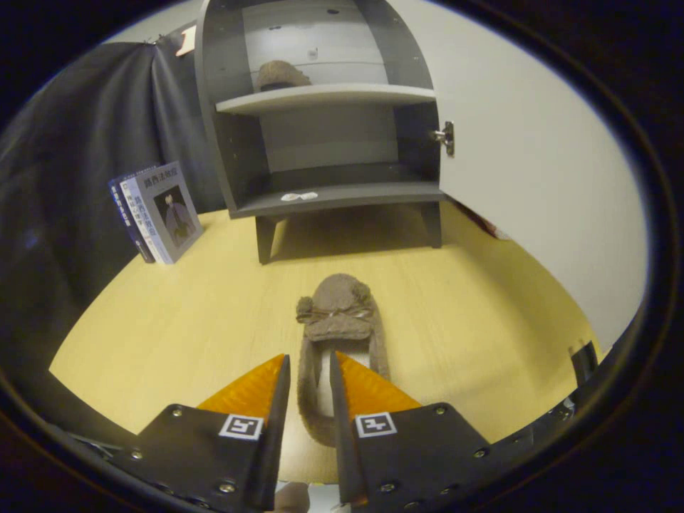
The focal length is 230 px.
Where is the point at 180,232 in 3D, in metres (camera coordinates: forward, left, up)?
(0.469, 0.389, 0.072)

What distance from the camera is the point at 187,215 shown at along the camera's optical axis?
49.2 centimetres

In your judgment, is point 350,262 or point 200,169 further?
point 200,169

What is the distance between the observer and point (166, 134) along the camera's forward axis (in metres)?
0.582

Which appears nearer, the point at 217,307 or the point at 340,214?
the point at 217,307

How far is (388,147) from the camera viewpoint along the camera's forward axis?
57.2 cm

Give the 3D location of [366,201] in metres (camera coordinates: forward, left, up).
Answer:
(0.357, -0.040, 0.098)

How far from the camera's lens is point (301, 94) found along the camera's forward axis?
240 mm

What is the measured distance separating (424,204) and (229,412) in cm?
43.2

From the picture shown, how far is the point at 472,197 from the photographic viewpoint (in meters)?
0.276

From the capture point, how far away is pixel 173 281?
0.382m

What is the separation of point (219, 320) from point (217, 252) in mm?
237

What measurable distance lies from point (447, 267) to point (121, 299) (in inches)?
26.41

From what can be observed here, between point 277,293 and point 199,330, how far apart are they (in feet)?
0.459

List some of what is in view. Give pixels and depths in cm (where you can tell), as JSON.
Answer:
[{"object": "grey shoe cabinet", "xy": [321, 128], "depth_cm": 52.5}, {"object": "fuzzy brown slipper", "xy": [339, 320]}]

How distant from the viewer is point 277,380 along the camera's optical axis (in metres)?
0.105

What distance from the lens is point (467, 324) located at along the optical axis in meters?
0.282

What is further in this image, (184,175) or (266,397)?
(184,175)
